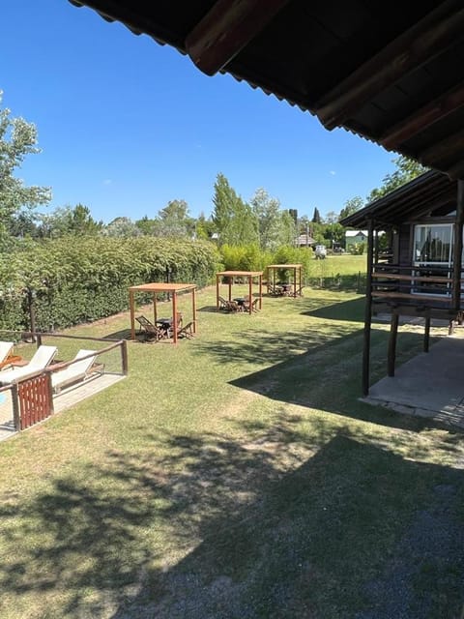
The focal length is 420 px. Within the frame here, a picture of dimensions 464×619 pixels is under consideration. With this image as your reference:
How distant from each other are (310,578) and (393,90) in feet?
13.3

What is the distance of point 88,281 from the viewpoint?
55.5 feet

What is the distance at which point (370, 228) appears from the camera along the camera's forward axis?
9039 mm

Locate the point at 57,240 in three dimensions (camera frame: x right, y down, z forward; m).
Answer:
(-7.72, -3.06, 18.48)

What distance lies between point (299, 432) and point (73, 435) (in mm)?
3817

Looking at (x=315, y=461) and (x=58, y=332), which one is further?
(x=58, y=332)

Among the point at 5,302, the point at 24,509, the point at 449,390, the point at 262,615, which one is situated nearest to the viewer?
the point at 262,615

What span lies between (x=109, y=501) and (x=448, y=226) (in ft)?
44.4

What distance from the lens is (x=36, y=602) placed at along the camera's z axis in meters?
3.65

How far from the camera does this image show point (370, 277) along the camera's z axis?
871cm

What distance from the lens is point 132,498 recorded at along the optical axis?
17.1 ft

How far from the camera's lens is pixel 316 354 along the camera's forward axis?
41.3 ft

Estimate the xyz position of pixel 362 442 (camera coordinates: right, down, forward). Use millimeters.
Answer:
(2085, 2116, 6648)

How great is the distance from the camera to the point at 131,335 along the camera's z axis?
50.3 ft

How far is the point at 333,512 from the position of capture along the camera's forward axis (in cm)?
483

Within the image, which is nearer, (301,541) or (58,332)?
(301,541)

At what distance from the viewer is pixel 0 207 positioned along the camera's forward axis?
498 inches

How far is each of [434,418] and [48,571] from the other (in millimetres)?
6541

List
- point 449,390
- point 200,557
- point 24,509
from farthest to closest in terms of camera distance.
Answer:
1. point 449,390
2. point 24,509
3. point 200,557

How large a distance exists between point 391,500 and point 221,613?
8.39ft

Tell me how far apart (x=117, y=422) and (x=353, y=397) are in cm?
477

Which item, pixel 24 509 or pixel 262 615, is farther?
pixel 24 509

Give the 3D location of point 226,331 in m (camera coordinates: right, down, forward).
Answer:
(-0.21, 0.86, 16.52)
